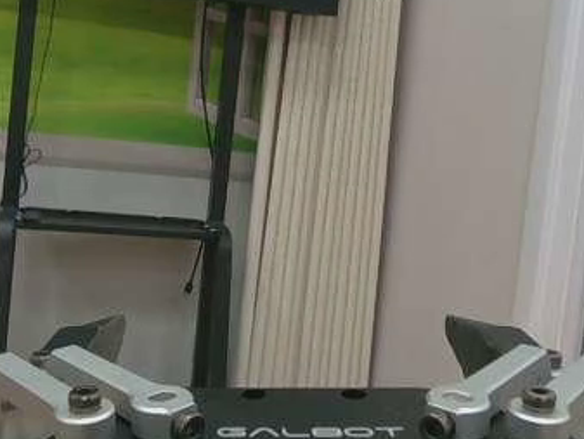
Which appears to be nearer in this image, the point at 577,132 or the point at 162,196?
the point at 577,132

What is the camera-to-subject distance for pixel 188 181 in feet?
6.067

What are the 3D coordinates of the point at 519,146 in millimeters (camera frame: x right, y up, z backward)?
(455, 148, -1384)

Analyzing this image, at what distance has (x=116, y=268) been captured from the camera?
5.990 feet

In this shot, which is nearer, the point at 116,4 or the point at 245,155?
the point at 116,4

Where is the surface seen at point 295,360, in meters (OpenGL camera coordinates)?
(0.005, -0.379, -1.868)

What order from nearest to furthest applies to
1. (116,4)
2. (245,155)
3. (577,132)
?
(577,132), (116,4), (245,155)

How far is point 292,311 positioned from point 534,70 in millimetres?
878

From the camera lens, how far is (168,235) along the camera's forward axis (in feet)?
5.177

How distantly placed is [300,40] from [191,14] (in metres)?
0.308

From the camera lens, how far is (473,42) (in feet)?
5.054

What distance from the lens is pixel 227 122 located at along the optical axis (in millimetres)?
1742

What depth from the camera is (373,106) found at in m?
1.809

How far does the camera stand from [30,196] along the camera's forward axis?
1.739 meters

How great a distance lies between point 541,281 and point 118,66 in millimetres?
1148

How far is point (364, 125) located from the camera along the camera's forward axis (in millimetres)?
1811

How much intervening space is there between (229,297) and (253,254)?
169 mm

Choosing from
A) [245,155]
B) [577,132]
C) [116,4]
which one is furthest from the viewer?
[245,155]

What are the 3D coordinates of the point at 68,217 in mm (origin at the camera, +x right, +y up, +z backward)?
(-539, 4, -1600)

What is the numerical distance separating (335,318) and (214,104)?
0.671 m

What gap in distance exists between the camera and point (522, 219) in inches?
54.01

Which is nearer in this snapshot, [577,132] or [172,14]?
[577,132]

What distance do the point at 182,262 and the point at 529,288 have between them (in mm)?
939
